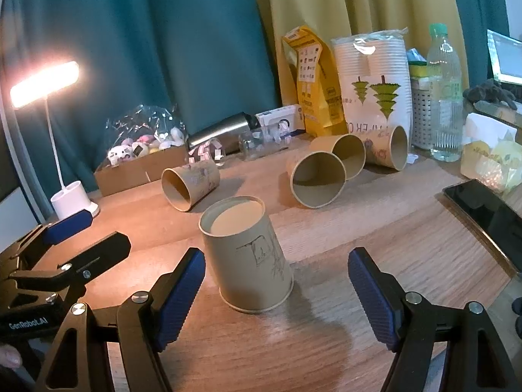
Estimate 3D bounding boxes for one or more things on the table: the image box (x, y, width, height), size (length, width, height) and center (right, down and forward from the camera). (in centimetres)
brown paper cup: [199, 196, 94, 117], [6.0, 5.8, 8.2], [-0.9, 5.2, 19.0] cm

